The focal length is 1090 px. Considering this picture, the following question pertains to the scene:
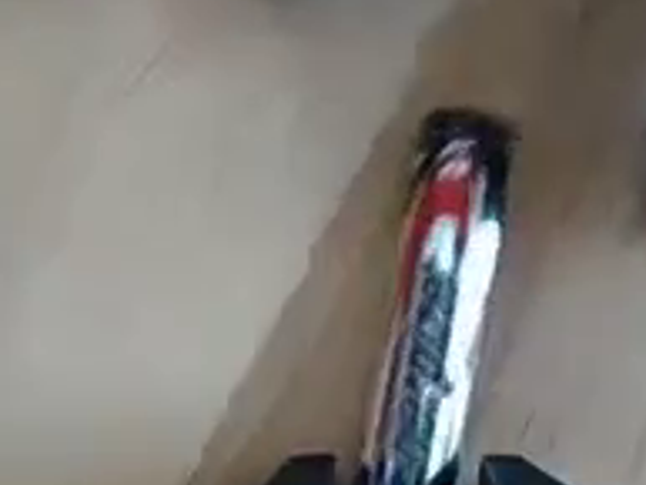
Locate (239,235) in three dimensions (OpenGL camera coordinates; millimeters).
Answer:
(-9, 1, -117)

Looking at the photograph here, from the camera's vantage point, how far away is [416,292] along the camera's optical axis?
4.43 inches

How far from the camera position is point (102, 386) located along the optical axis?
110mm

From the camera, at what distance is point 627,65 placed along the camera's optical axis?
0.429ft

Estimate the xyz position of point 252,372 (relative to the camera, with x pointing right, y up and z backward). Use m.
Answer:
(-0.007, -0.014, -0.113)

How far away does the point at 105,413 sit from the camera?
10.9 centimetres

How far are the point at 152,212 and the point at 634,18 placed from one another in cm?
6.3

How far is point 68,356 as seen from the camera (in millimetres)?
110

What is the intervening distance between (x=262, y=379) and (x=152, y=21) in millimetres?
41

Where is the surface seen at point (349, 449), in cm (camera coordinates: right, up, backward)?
(0.3, -2.2, -11.3)

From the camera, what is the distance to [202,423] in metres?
0.111

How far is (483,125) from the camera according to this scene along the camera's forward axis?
4.68 inches

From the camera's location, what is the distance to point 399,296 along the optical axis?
0.376ft

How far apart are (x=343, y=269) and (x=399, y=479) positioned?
0.078 ft

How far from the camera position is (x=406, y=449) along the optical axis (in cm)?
10.8

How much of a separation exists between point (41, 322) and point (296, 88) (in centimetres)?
3.8
